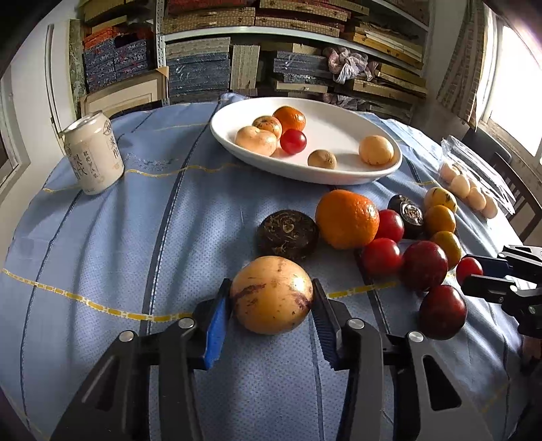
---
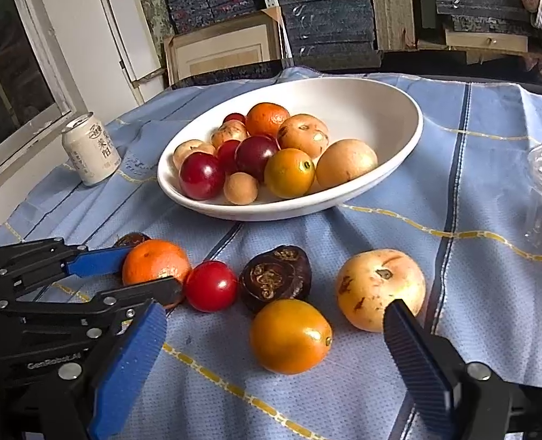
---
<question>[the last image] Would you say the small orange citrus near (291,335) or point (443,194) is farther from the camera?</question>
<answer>point (443,194)</answer>
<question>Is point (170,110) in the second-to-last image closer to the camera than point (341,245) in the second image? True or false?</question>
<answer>false</answer>
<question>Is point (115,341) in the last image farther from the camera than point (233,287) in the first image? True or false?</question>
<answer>false</answer>
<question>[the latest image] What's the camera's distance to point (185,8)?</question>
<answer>143.0 cm</answer>
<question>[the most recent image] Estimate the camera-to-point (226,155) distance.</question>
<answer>29.7 cm</answer>
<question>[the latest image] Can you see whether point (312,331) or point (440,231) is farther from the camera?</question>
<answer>point (440,231)</answer>
